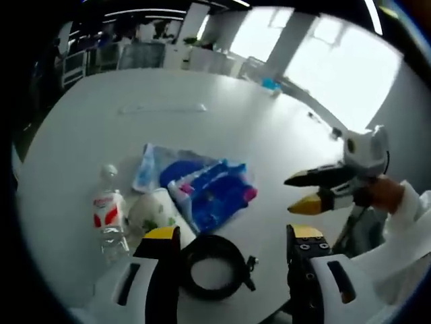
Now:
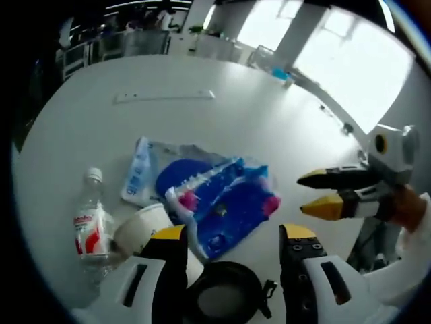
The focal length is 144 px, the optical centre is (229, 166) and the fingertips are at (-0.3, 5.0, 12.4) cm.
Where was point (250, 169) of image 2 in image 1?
[232, 167]
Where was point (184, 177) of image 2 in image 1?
[182, 173]
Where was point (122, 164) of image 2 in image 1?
[132, 163]
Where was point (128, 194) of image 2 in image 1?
[138, 186]
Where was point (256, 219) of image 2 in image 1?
[237, 205]
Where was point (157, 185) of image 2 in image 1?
[161, 179]
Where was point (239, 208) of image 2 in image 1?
[224, 195]
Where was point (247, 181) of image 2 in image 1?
[228, 175]
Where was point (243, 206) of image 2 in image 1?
[227, 194]
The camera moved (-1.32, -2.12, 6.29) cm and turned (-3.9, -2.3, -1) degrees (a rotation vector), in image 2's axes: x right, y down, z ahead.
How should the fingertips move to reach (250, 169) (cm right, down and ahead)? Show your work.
Same point in image 1: (232, 167)
Lens distortion: small
Without the rotation = (232, 167) rotated by (3.9, 2.3, 1) degrees = (238, 157)
Parallax in x = 238 - 250 = -12 px
Pixels from centre = 238 - 229 = 9 px
Depth = (focal length · move right - pixels from centre · move ahead) / parallax = (144 · (-1.32) - 9 · 6.29) / (-12) = (-190.08 - 56.61) / (-12) = -246.69 / (-12) = 20.6 cm
Right of the camera = (x - centre x) · depth / focal length = (250 - 229) · 20.6 / 144 = 3.0 cm
Down from the camera = (y - centre y) · depth / focal length = (169 - 166) · 20.6 / 144 = 0.4 cm
From the fingertips = (right, down, depth) - fingertips = (3.0, 0.4, 20.6) - (-0.3, 5.0, 12.4) = (3.3, -4.6, 8.2) cm
If I closed now, would that point be between the fingertips? no
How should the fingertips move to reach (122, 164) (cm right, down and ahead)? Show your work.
Same point in image 1: (132, 163)
Lens distortion: too large to triangulate
Depth ≈ 18.5 cm
Right of the camera ≈ -17.3 cm
Down from the camera ≈ -0.3 cm
From the fingertips = (right, down, depth) - fingertips = (-17.3, -0.3, 18.5) - (-0.3, 5.0, 12.4) = (-17.0, -5.3, 6.1) cm
If I closed now, would that point be between the fingertips? no
